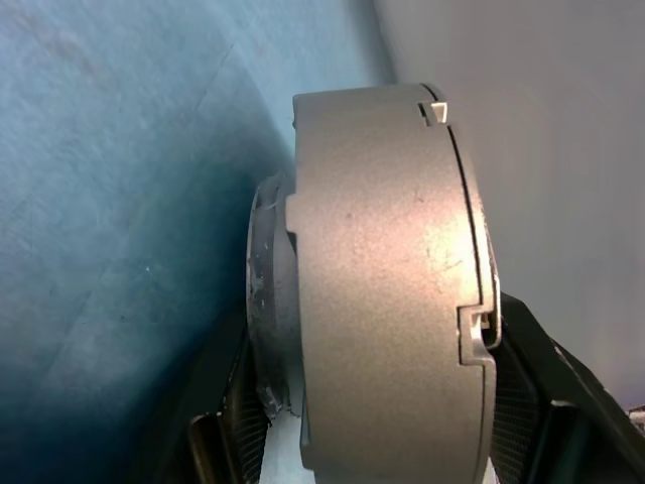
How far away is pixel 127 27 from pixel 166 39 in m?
0.011

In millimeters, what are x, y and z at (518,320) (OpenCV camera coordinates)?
(39, 15, 78)

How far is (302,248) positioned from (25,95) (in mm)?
51

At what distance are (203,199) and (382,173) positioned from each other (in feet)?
0.157

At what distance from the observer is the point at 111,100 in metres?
0.077

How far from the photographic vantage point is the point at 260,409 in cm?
8.3

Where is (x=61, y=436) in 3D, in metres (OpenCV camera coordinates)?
(-0.042, 0.031, 0.064)

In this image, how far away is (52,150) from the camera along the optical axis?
67 mm

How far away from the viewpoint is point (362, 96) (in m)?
0.083

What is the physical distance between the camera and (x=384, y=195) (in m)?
0.068

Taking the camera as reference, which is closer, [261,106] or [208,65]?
[208,65]

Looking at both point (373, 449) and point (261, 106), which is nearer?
point (373, 449)

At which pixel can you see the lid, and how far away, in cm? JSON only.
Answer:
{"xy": [472, 253], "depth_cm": 6.4}

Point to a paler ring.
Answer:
(263, 301)

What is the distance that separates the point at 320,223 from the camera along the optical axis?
66mm

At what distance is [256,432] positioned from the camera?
0.080 m

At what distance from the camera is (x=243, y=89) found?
0.119 m
